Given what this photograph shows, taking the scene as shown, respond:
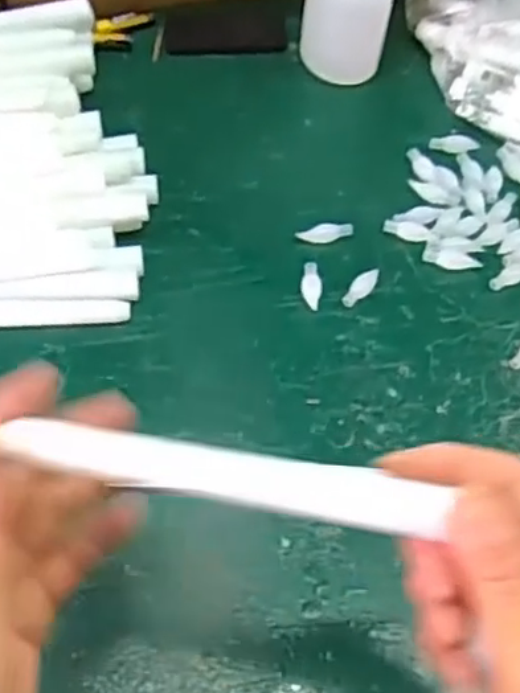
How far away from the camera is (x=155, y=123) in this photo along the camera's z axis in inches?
20.46

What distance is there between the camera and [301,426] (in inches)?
15.85

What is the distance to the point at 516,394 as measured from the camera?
0.422 metres

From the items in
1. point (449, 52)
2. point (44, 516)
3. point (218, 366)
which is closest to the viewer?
point (44, 516)

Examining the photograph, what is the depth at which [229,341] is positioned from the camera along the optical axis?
0.433 meters

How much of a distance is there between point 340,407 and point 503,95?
23.7 cm

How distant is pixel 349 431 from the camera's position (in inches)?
15.87

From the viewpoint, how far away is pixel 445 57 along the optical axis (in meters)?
0.540

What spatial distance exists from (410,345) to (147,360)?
0.475ft

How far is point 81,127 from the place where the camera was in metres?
0.466

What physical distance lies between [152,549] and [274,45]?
0.378m

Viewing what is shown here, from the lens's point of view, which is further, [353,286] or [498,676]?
[353,286]

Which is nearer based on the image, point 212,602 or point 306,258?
point 212,602

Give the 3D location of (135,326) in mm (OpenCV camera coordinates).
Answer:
(-70, -11, 434)

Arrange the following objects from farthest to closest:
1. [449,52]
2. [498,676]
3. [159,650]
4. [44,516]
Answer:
[449,52] → [159,650] → [44,516] → [498,676]

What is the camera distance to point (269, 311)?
1.458 feet

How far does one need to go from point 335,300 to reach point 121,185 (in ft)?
0.470

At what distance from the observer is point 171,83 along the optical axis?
546 mm

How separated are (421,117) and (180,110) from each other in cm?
15.8

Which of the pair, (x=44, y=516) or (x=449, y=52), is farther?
(x=449, y=52)

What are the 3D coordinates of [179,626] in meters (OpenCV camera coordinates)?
(-0.037, 0.128, 0.342)

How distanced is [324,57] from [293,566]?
34.2 centimetres

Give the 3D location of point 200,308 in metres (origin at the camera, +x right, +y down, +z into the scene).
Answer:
(-0.034, -0.021, 0.444)
